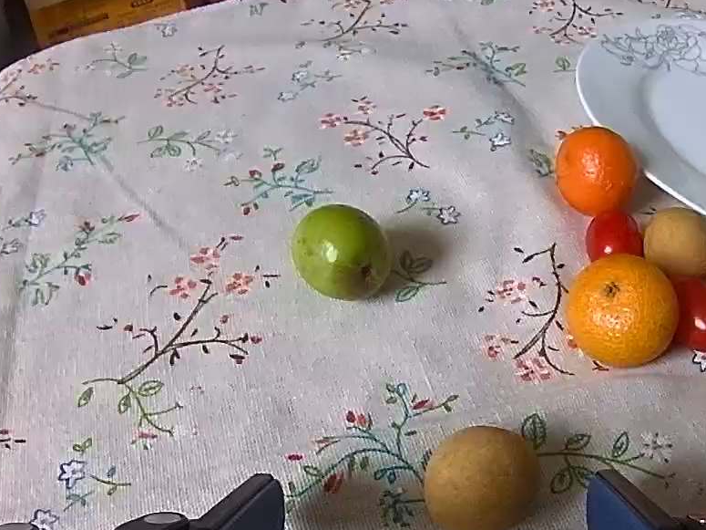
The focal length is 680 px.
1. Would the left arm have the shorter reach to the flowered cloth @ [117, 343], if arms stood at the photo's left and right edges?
yes
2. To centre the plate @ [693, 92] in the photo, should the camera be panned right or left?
right
